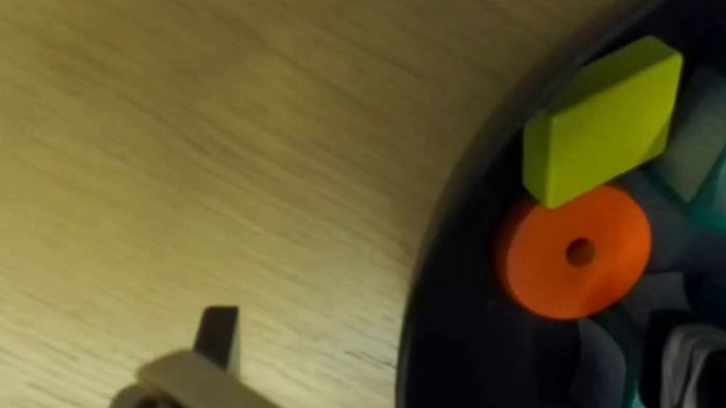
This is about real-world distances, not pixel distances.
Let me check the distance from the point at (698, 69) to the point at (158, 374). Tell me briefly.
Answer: Around 133 mm, point to point.
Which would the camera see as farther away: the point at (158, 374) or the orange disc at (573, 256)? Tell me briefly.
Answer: Probably the orange disc at (573, 256).
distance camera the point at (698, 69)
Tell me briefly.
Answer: 174 mm, roughly.
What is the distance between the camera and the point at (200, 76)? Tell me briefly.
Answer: Estimated at 180 mm.
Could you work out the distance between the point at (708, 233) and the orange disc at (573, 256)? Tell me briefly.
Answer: Approximately 37 mm.
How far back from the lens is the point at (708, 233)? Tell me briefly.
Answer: It's about 197 mm away.
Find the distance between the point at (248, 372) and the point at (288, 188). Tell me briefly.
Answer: roughly 57 mm
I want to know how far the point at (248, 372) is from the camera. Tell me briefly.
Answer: Looks like 211 mm.
